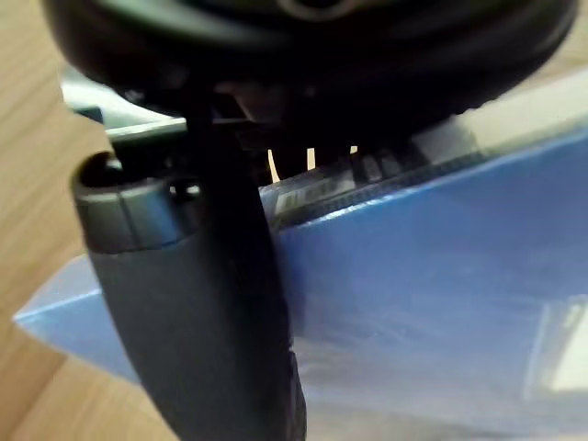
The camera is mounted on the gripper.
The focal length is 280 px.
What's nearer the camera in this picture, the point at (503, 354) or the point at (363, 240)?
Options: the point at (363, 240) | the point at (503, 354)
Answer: the point at (363, 240)
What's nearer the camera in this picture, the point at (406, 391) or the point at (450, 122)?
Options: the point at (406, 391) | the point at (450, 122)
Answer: the point at (450, 122)
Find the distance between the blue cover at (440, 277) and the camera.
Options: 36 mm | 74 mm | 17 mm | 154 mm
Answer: 74 mm
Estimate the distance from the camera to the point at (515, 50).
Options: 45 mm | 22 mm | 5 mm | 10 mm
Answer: 45 mm
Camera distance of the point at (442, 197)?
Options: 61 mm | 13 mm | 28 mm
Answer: 61 mm
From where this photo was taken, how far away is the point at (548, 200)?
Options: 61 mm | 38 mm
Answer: 61 mm
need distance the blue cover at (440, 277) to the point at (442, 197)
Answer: 25 mm
